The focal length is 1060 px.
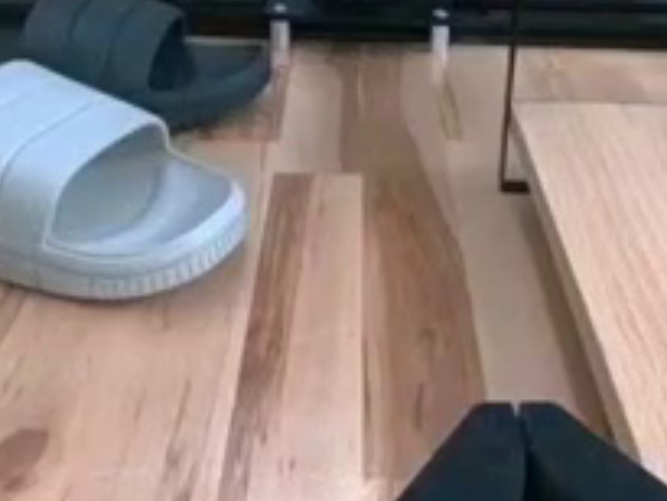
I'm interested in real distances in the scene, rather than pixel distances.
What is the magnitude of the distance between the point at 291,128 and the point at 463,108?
107 mm

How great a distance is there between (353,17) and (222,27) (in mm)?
89

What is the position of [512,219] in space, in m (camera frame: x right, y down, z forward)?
(0.086, -0.014, 0.494)

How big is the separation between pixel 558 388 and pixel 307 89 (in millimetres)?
323

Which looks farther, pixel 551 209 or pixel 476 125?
pixel 476 125

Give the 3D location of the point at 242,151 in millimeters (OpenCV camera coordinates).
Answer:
(-46, -52, 560)

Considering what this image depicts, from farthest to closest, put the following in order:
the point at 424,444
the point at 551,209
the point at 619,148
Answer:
1. the point at 619,148
2. the point at 551,209
3. the point at 424,444

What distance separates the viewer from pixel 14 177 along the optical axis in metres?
0.413

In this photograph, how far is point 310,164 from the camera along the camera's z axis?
54.4 cm

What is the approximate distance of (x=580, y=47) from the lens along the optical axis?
737mm

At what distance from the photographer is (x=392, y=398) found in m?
0.367

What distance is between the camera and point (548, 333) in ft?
1.328

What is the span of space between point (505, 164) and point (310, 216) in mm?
119

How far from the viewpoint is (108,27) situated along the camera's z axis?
56.9cm

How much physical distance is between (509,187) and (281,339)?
17.5 centimetres

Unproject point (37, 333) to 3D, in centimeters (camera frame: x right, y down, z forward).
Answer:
(-10.8, 3.1, 40.1)

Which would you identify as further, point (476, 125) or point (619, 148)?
point (476, 125)

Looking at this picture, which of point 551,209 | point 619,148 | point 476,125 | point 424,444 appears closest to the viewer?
point 424,444

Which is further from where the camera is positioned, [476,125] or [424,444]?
[476,125]

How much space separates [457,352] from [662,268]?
0.082 m

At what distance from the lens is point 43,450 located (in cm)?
34.1

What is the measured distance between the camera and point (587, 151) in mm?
451

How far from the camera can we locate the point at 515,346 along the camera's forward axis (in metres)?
0.397
